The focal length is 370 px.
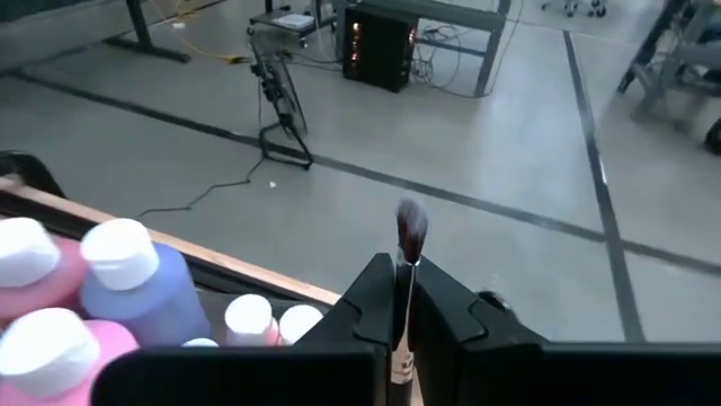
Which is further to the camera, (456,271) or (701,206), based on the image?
(701,206)

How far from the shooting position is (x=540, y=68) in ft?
10.796

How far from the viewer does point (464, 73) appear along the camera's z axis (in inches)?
113.64

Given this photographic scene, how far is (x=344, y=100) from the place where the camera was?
8.186 feet

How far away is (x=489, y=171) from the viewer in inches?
79.69

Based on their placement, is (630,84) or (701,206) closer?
(701,206)

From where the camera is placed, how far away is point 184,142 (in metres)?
1.968

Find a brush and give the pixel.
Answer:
[408,230]

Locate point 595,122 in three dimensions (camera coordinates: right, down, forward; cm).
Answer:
(163.7, -57.9, 260.6)

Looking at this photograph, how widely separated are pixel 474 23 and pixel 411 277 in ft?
9.211

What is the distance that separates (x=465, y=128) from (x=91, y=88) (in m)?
2.433

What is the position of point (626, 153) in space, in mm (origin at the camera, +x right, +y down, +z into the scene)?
(1657, -312, 2312)

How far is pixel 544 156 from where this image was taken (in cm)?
219.8

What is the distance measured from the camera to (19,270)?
0.568ft

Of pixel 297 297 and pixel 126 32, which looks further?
pixel 126 32

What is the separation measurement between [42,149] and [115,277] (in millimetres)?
2264

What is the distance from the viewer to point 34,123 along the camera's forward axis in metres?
1.977

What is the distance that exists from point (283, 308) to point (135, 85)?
275.1 cm
